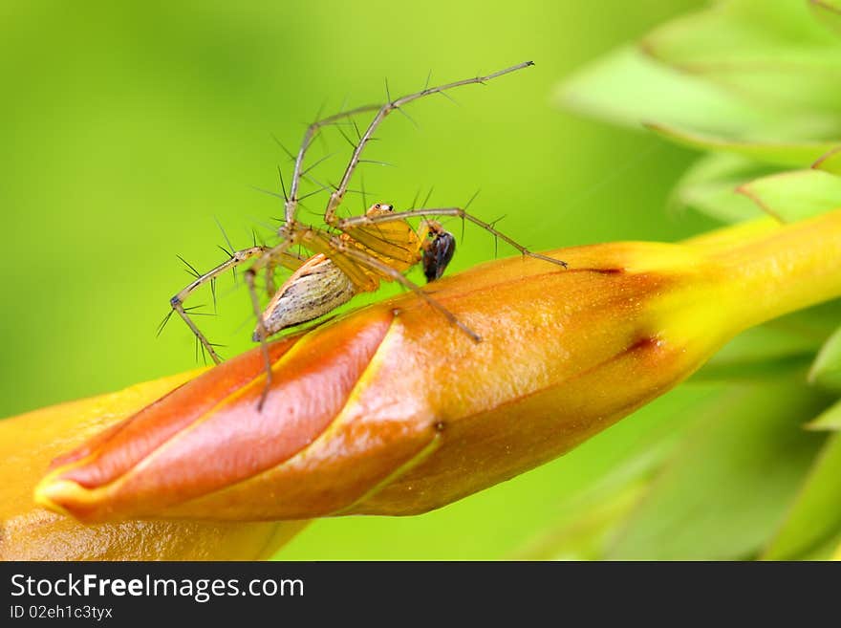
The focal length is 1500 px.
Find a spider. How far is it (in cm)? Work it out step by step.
Location: (345, 245)
Endpoints: (196, 336), (531, 64)
Size in the image = √((531 - 196)² + (336 - 64)²) = 432 px
Real size ≈ 1.6 cm
Depth = focal length · real size / size in the image = 1500 · 1.6 / 432 = 5.6 cm
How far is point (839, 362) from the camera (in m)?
0.05
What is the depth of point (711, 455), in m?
0.06
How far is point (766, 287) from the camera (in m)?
0.05
